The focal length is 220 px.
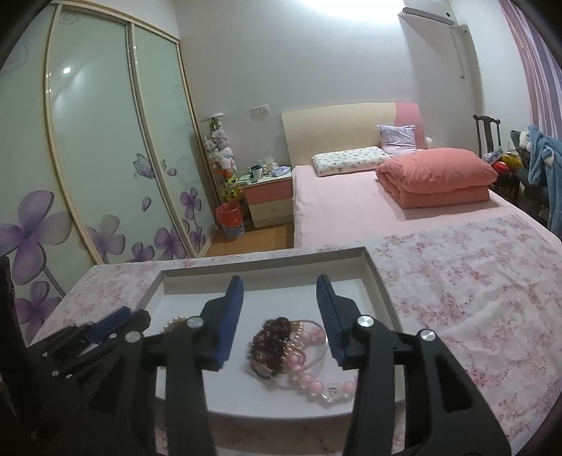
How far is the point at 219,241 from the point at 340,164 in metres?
1.309

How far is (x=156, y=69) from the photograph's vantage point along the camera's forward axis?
1.221 meters

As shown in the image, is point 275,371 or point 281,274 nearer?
point 275,371

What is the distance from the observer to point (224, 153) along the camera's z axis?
193.1cm

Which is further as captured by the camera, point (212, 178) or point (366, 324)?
point (212, 178)

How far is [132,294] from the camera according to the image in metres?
0.330

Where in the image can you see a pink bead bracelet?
(316,387)

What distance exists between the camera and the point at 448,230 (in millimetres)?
302

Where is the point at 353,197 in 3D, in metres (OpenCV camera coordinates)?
(0.441, -0.191, 1.241)

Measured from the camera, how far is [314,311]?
9.41 inches

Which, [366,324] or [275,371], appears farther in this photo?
[275,371]

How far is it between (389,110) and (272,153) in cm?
128.5

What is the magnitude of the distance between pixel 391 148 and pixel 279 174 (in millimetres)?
1084

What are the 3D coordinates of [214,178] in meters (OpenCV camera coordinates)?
(-0.675, -0.526, 2.130)

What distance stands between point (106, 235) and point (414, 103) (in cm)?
279.4

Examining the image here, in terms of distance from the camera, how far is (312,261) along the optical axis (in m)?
0.289

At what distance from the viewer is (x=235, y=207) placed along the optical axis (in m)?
2.034

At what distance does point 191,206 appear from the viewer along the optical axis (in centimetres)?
178.8
